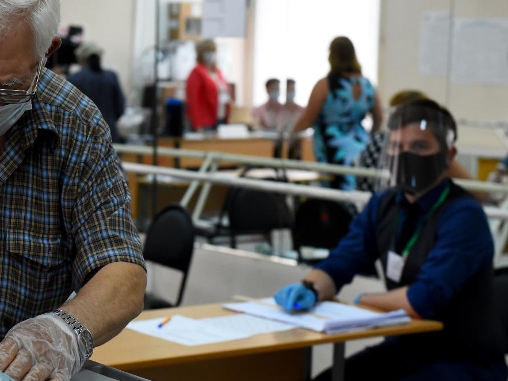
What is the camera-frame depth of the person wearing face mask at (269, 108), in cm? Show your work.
Opposite edges: (272, 78), (264, 131)
Actual size across the view ≈ 27.3 cm
Size in the image = √((272 − 264)² + (131 − 78)²) = 54 px
Focal length ≈ 1020 px
Depth = focal length × actual size / size in the image = 1020 × 27.3 / 54 = 515.7 cm
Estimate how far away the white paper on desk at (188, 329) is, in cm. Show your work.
Opposite edges: (127, 326), (248, 335)
Actual size across the view ≈ 33.8 cm
Size in the image = √((248 − 127)² + (335 − 326)²) = 121 px
Depth = focal length × actual size / size in the image = 1020 × 33.8 / 121 = 284.9 cm
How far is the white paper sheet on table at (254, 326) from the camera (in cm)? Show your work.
Opposite edges: (202, 319), (294, 327)
Actual size across the view ≈ 26.6 cm
Size in the image = √((294 − 202)² + (327 − 319)²) = 92 px
Depth = focal length × actual size / size in the image = 1020 × 26.6 / 92 = 294.9 cm
